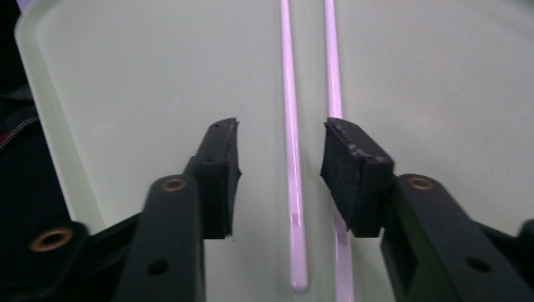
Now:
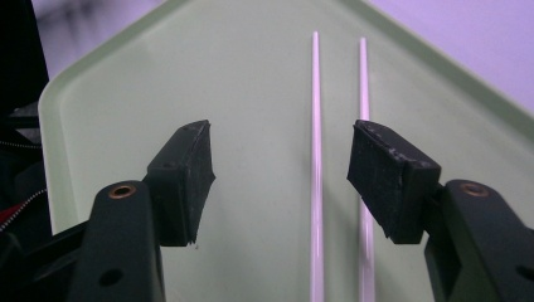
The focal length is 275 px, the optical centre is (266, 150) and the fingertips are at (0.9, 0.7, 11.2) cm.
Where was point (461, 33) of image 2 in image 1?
out of view
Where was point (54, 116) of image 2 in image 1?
[35, 50]
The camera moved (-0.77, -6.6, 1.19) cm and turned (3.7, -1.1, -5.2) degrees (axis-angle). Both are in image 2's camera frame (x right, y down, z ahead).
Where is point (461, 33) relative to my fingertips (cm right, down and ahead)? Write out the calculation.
Same point in image 1: out of view, so can't triangulate
Depth by eye ≈ 17.6 cm
Right of the camera ≈ 12.7 cm
Down from the camera ≈ -7.6 cm
Offset = (right, down, depth) - fingertips = (12.7, -7.6, 17.6) - (0.9, 0.7, 11.2) = (11.8, -8.3, 6.4) cm
Would closing now pinch that exact spot? no
